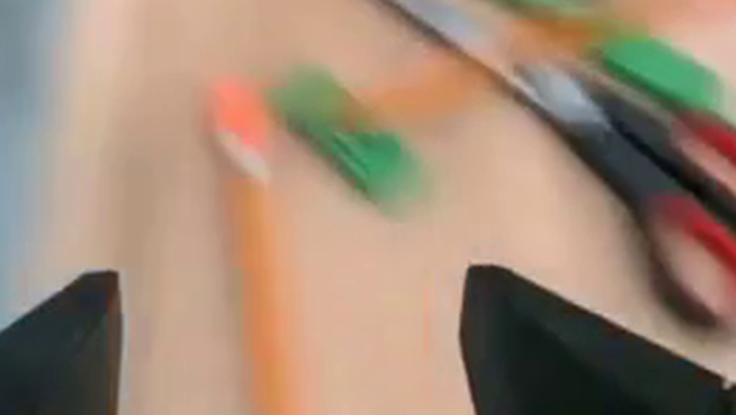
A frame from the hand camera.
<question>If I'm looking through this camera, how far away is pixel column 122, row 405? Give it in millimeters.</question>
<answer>254 millimeters</answer>
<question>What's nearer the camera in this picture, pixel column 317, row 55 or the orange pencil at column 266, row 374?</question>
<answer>The orange pencil at column 266, row 374</answer>
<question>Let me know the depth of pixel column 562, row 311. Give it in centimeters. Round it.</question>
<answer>10 centimeters</answer>
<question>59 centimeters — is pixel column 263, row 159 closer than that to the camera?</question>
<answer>Yes</answer>
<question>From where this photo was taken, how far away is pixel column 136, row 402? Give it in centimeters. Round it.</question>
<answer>26 centimeters</answer>
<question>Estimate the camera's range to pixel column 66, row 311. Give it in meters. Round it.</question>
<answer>0.09 meters</answer>
